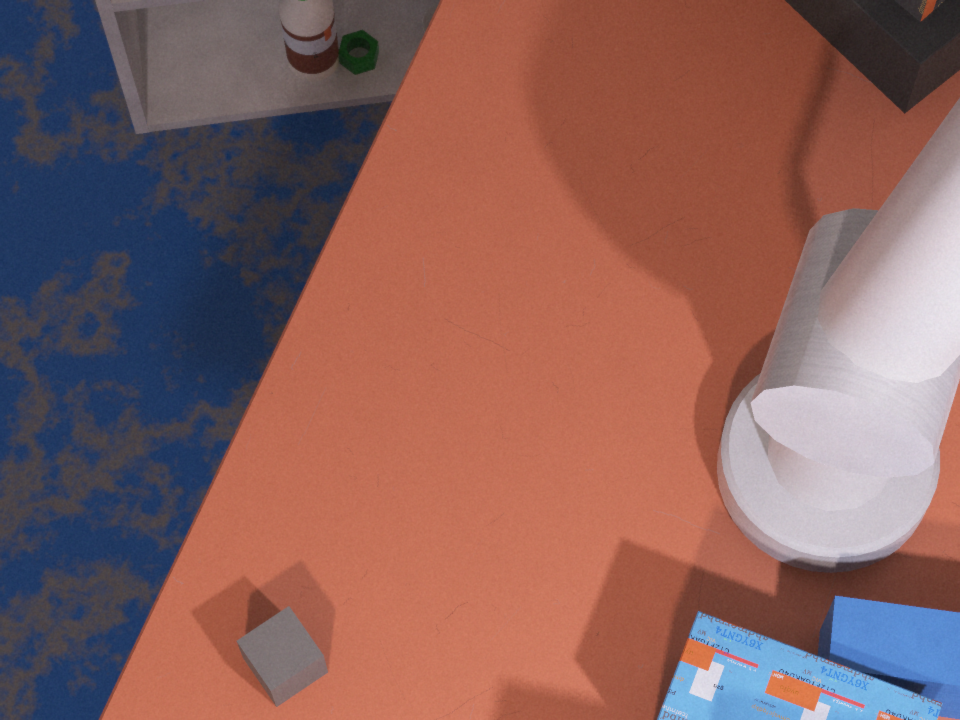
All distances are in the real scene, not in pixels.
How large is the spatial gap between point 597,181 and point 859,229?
0.944 ft

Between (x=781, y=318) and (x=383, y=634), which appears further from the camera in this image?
(x=383, y=634)

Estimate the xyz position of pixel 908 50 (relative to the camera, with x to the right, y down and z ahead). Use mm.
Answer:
(251, -181, 1333)

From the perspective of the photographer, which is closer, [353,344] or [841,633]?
[841,633]

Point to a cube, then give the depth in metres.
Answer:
[282, 656], 1.217 metres

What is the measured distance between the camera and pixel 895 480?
4.109ft

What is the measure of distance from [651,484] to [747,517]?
0.066 metres

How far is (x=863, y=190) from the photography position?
136.3cm

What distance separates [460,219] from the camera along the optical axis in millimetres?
1358

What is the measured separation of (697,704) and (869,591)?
0.154 meters

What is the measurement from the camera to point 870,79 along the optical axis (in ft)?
4.561

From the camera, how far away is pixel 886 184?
4.476 ft

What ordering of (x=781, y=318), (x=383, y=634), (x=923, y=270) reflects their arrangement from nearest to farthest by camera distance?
(x=923, y=270) → (x=781, y=318) → (x=383, y=634)

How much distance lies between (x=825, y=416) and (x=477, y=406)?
0.891 ft

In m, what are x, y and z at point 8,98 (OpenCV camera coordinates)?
(-0.499, -0.277, 2.409)

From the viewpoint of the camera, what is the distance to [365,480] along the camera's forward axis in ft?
4.241

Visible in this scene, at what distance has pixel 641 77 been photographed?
139.5 cm

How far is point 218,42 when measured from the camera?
2.418m
